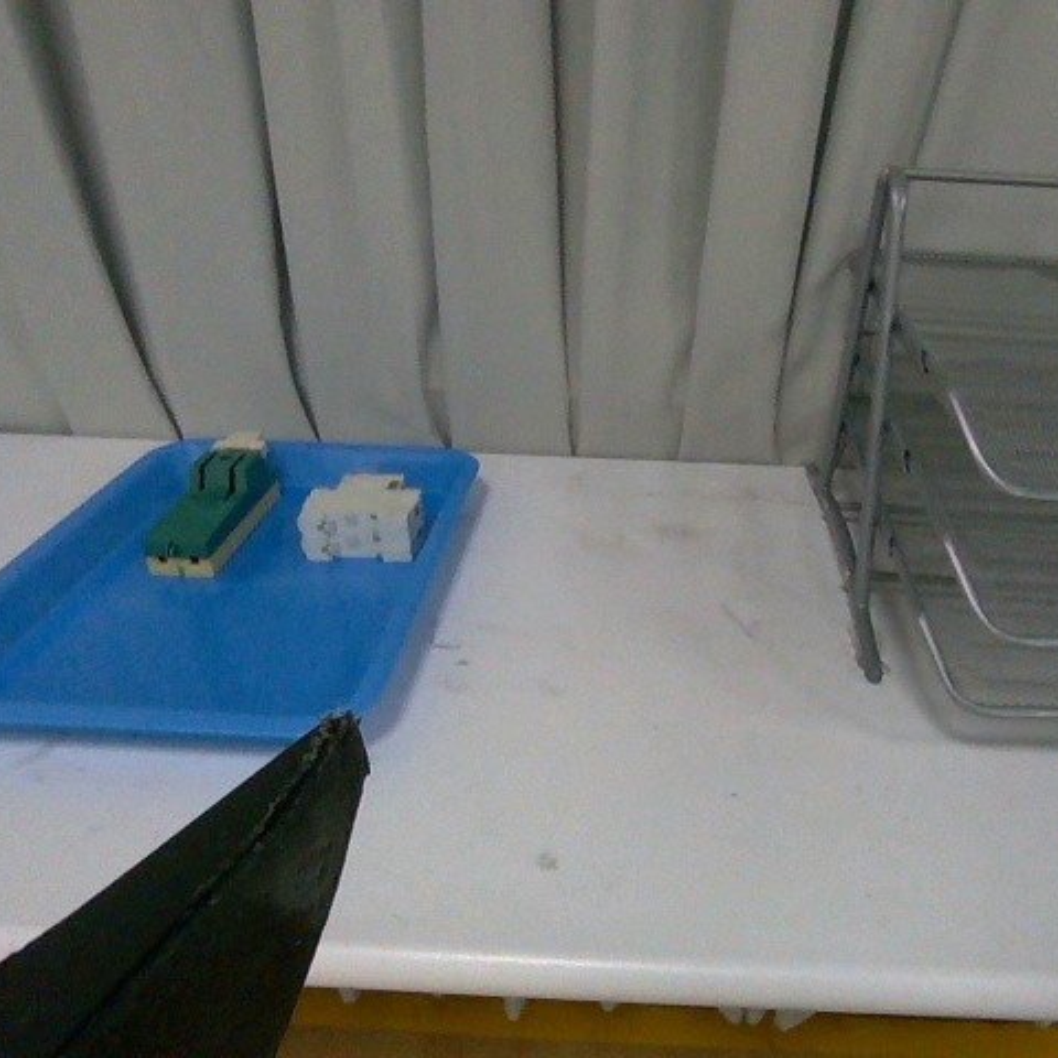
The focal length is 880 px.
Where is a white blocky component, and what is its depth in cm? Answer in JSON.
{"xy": [369, 516], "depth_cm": 58.0}
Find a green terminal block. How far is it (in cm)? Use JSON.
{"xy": [232, 494], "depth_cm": 61.2}
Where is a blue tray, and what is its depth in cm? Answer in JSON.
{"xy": [80, 640], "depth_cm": 53.3}
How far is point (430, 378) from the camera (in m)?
0.729
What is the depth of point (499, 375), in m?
0.720
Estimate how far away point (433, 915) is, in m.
0.380
